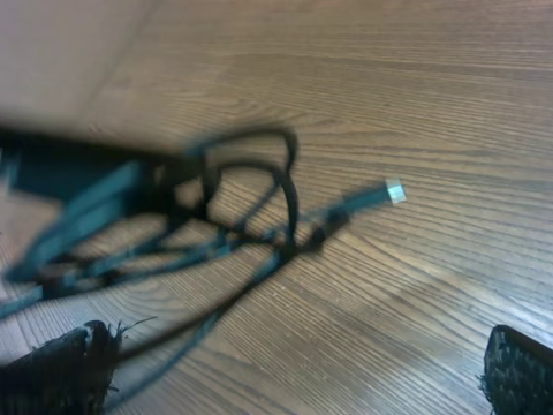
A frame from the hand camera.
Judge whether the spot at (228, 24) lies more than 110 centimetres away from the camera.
No

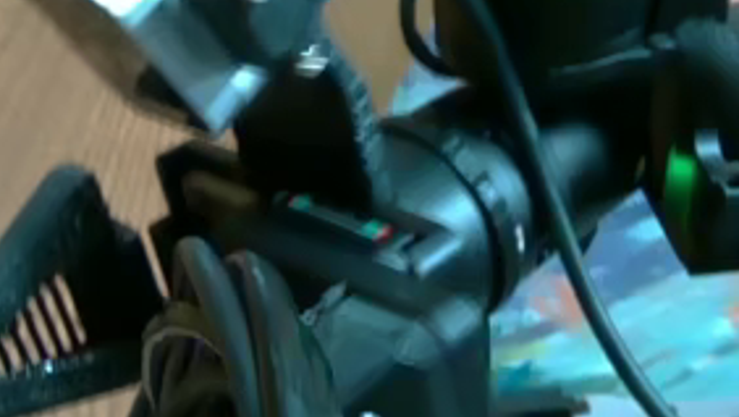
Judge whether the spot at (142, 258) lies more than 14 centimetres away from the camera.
Yes

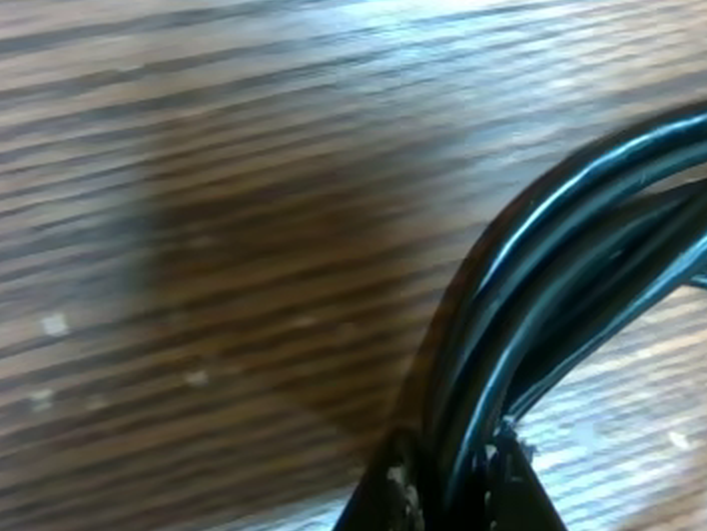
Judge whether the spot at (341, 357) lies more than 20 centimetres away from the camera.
No

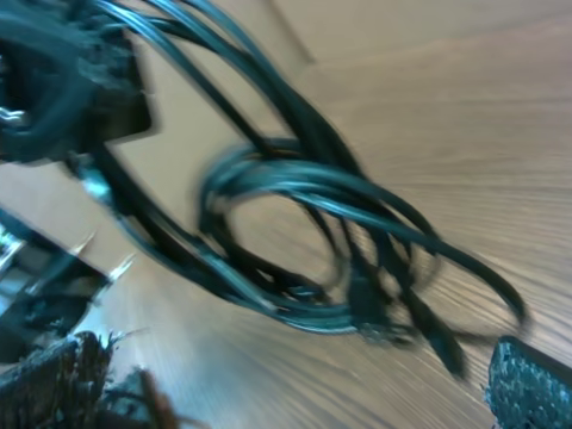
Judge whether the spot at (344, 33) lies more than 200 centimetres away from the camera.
No

